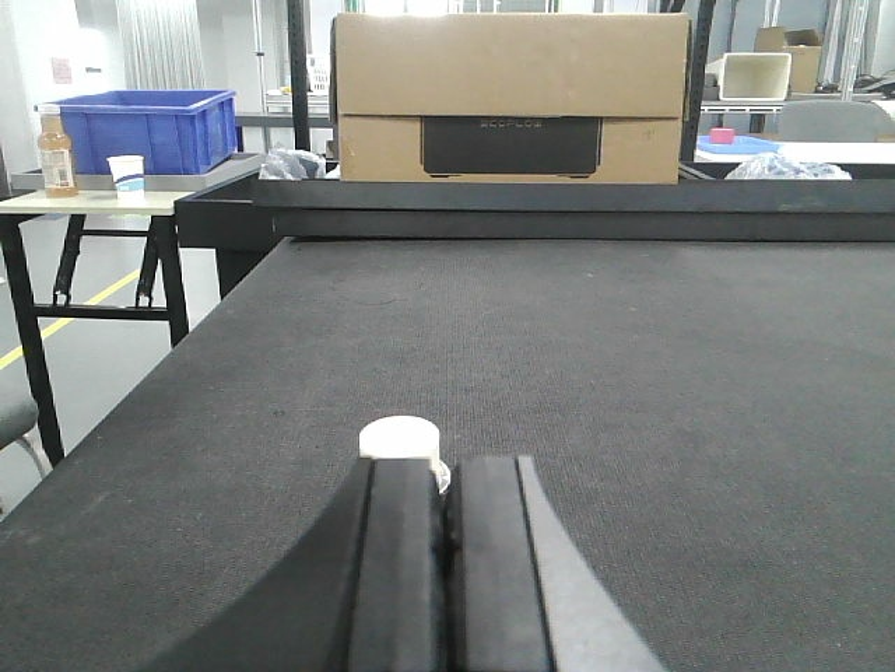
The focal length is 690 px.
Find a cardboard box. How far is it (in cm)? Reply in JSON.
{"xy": [511, 98], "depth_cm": 89.1}
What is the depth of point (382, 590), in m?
0.077
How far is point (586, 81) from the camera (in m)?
0.887
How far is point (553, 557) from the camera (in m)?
0.084
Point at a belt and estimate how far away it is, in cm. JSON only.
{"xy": [629, 364], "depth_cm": 55.6}
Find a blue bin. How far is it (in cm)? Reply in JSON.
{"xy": [141, 129], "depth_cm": 133.2}
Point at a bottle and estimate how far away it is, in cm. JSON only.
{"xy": [56, 153], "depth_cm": 123.9}
